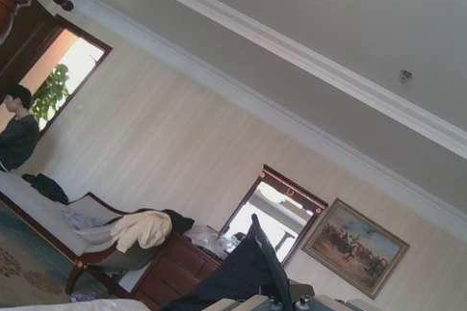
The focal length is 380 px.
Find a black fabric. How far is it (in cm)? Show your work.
Position in the image: (40, 182)
Edge pixels: (28, 174), (69, 201)
Apparent size = sqrt((69 - 28)^2 + (201 - 174)^2) = 49 px
Actual size ≈ 48.9 cm
Distance from the camera = focal length * actual size / apparent size = 380 * 48.9 / 49 = 379.2 cm
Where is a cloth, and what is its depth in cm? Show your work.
Position in the image: (147, 227)
Edge pixels: (112, 236), (171, 224)
Apparent size = sqrt((171 - 112)^2 + (236 - 224)^2) = 60 px
Actual size ≈ 48.7 cm
Distance from the camera = focal length * actual size / apparent size = 380 * 48.7 / 60 = 308.4 cm
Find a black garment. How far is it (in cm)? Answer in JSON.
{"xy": [12, 145], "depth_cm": 344.8}
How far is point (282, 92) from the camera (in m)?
3.626
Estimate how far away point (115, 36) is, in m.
4.506
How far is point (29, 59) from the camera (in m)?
4.532
